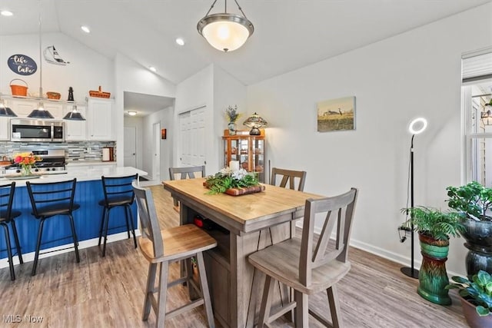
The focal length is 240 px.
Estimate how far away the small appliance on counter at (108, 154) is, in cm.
550.0
